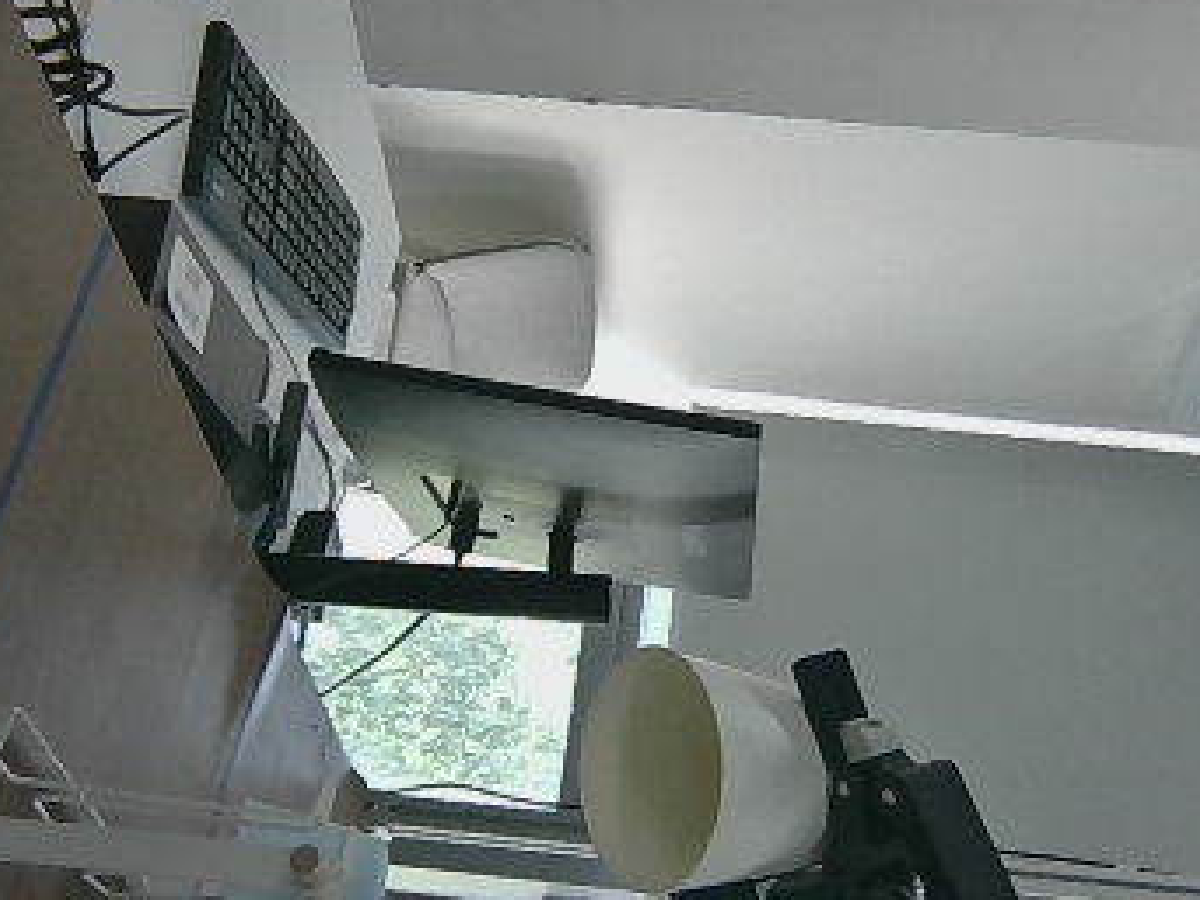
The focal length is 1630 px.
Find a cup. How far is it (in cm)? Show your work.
Location: (701, 758)
Endpoints: (582, 770), (823, 770)
Size in the image = 823 - 582 = 241 px
True size ≈ 8.5 cm
Depth = focal length · true size / size in the image = 1630 · 8.5 / 241 = 57.5 cm
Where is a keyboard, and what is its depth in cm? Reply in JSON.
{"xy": [264, 190], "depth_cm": 136.1}
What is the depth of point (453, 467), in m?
1.25
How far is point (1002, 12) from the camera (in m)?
2.48
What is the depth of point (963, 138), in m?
2.41
